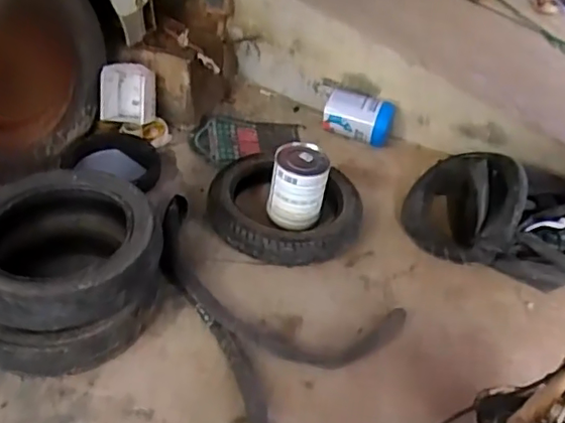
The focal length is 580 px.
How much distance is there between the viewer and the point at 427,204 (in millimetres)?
1502

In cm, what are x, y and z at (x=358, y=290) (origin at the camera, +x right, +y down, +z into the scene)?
(16.9, 17.5, 129.2)

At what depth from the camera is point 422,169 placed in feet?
5.39

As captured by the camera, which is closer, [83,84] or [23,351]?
[23,351]

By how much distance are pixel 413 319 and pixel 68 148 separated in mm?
963

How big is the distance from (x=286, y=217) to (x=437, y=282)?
0.38m

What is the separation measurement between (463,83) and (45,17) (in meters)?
1.13

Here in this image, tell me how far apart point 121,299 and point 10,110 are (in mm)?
654

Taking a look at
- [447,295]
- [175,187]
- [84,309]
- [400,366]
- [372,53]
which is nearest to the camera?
[84,309]

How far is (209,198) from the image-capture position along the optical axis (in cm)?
138.6

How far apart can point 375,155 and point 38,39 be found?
0.94 metres

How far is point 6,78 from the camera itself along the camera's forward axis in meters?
1.36

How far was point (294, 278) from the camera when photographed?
131.5cm

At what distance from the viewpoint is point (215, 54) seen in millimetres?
1725

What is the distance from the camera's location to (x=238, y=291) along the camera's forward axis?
1252 mm

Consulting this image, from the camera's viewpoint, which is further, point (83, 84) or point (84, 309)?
point (83, 84)

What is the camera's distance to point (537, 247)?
134.9 cm

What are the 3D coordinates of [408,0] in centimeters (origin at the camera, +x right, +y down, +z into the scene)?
(41.2, -69.3, 191.5)

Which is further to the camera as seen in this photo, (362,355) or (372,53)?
(372,53)

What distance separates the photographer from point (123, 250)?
1093 mm

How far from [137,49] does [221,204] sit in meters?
0.56

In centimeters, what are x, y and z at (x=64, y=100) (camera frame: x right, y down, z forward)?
(-56.4, -28.8, 151.0)

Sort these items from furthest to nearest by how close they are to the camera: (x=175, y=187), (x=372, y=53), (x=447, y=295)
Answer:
(x=372, y=53) > (x=175, y=187) > (x=447, y=295)
